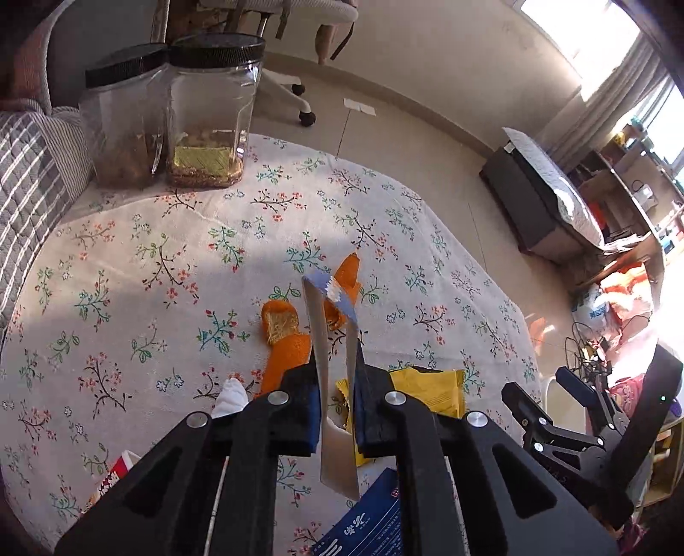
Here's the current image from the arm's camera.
Going by depth from the camera, is the spot at column 231, row 398 the nearer one relative to the spot at pixel column 523, row 222? Yes or no?
Yes

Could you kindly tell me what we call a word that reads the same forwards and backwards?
A palindrome

What's the camera depth reading for the spot at pixel column 314, row 241? A rough figure will do.
27 centimeters

Compare the depth of the spot at pixel column 185, row 405 and the spot at pixel column 207, row 278. Which is farther?
The spot at pixel column 207, row 278

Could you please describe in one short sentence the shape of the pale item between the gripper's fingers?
It is a long, narrow strip.

How far does the floral tablecloth at column 180, row 257 lie from the point of view of this shot? A rough figure will do.
21 centimeters

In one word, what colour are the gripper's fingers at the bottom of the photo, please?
Black

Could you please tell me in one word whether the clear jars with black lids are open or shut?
Shut

